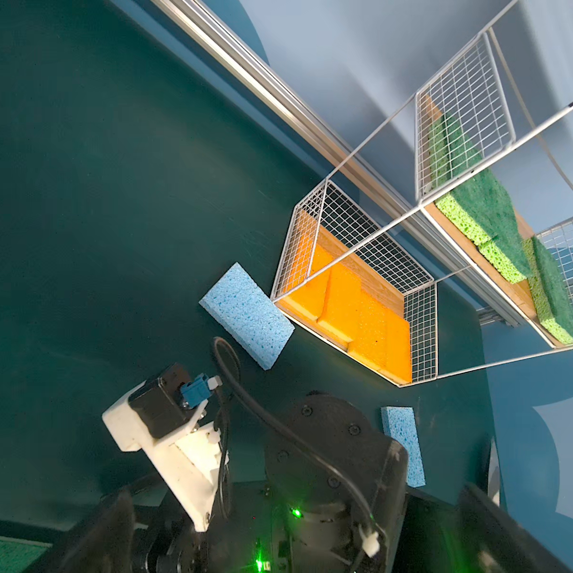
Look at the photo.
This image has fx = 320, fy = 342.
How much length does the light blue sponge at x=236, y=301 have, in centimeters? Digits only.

11.5

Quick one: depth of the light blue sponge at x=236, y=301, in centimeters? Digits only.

39.4

